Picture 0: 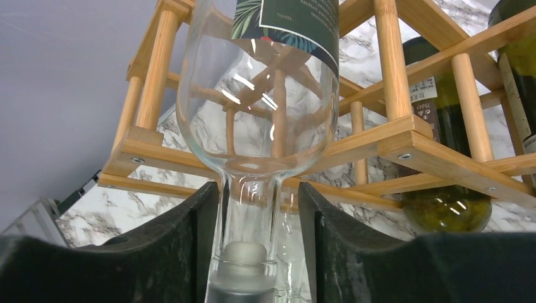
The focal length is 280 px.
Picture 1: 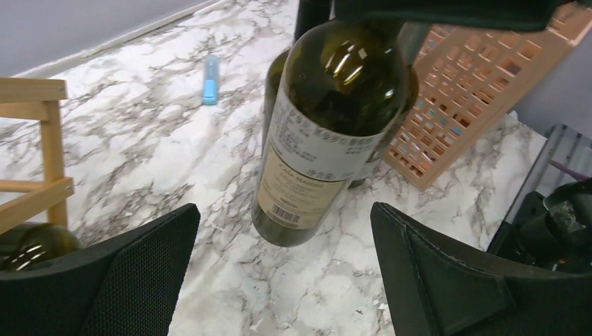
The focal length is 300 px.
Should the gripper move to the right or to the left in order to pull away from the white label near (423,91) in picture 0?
Left
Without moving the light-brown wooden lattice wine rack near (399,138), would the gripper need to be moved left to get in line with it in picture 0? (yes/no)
No
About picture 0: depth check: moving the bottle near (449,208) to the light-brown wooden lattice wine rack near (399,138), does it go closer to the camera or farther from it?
Closer
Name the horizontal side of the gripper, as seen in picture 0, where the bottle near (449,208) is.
Right
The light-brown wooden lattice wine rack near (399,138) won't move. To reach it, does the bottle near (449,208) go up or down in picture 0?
Up
